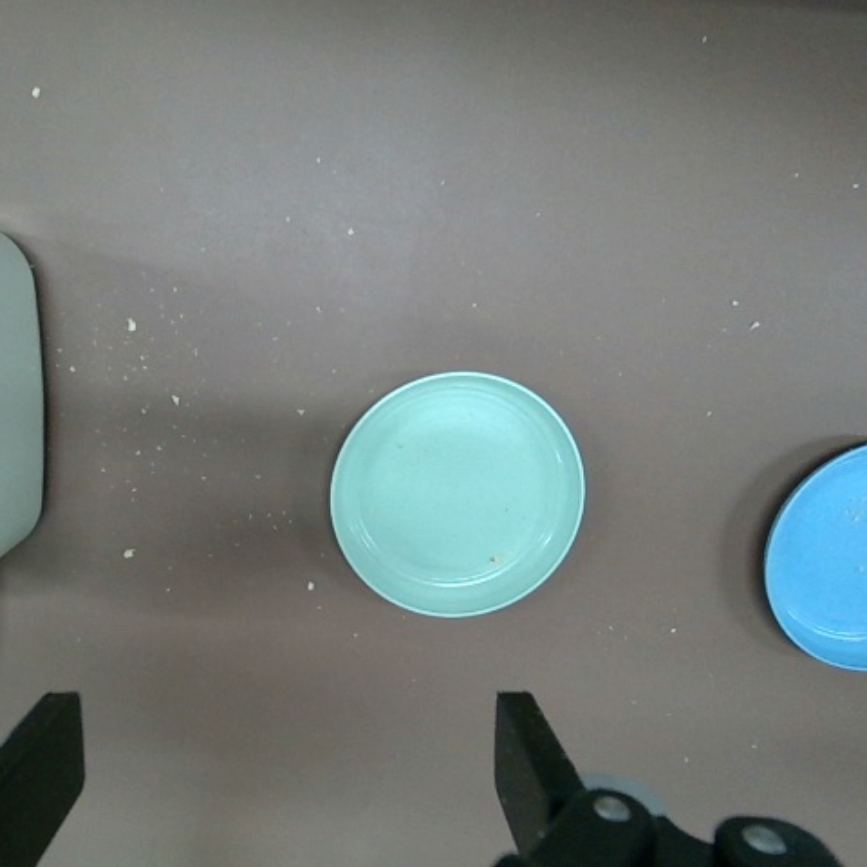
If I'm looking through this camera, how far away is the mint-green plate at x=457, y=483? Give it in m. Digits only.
0.564
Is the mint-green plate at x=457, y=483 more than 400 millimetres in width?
no
